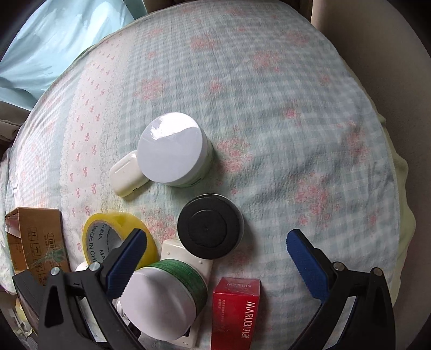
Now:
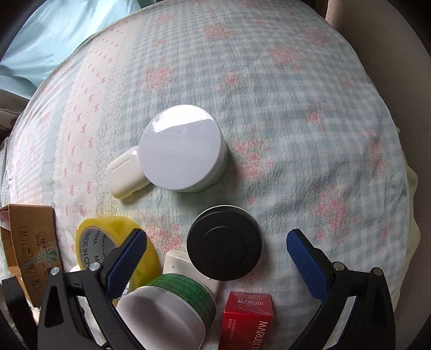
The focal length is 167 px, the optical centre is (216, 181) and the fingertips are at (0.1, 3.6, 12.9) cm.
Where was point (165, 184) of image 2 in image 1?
[159, 179]
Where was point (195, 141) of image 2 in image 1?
[182, 143]
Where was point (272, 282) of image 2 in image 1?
[260, 266]
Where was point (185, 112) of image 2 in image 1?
[174, 119]
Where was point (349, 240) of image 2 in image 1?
[334, 225]
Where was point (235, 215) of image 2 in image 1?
[216, 201]
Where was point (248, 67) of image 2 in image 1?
[230, 74]
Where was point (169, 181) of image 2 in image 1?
[162, 176]
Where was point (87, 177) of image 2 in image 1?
[92, 180]
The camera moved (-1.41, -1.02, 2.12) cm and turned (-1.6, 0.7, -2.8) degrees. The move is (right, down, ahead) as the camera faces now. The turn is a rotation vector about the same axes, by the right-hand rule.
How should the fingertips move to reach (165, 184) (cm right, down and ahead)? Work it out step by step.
Same point in image 1: (159, 179)
Lens distortion: small
Without the rotation = (159, 179) rotated by (1.6, -0.7, 2.8) degrees = (157, 171)
Shift in y = 171 − 184 = -13 px
Pixels from centre = 171 − 181 = -10 px
Depth = (focal length × move down − pixels from centre × move ahead) ÷ shift = (167 × (-1.02) − (-10) × 2.12) ÷ (-13) = (-170.34 − (-21.2)) ÷ (-13) = -149.14 ÷ (-13) = 11.5 cm
Right of the camera = (x − centre x) × depth ÷ focal length = (165 − 216) × 11.5 ÷ 167 = -3.5 cm
Down from the camera = (y − centre y) × depth ÷ focal length = (184 − 181) × 11.5 ÷ 167 = 0.2 cm
From the fingertips = (right, down, depth) − fingertips = (-3.5, 0.2, 11.5) − (0.1, 3.6, 12.9) = (-3.6, -3.4, -1.4) cm
Would the fingertips close on that exact spot? no
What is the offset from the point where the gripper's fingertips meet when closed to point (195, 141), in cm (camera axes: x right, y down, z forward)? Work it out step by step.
Same point in image 1: (182, 143)
Lens distortion: too large to triangulate
Depth ≈ 11.0 cm
Right of the camera = (x − centre x) × depth ÷ focal length = (195 − 216) × 11.0 ÷ 167 = -1.4 cm
Down from the camera = (y − centre y) × depth ÷ focal length = (141 − 181) × 11.0 ÷ 167 = -2.6 cm
From the fingertips = (right, down, depth) − fingertips = (-1.4, -2.6, 11.0) − (0.1, 3.6, 12.9) = (-1.5, -6.2, -1.9) cm
Would the fingertips close on that exact spot? no
